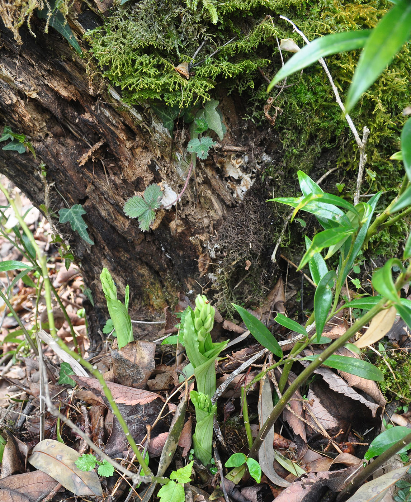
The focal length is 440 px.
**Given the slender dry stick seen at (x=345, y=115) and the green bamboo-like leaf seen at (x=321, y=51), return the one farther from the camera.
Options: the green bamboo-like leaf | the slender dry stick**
the slender dry stick

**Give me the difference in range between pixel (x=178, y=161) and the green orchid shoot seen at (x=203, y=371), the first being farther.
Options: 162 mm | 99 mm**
99 mm

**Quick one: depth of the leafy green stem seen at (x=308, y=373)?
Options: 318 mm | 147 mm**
318 mm

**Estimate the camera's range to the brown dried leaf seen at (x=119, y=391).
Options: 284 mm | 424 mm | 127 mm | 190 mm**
424 mm

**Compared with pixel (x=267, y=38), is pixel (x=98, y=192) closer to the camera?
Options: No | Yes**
No

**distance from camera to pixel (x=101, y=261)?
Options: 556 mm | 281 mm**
556 mm

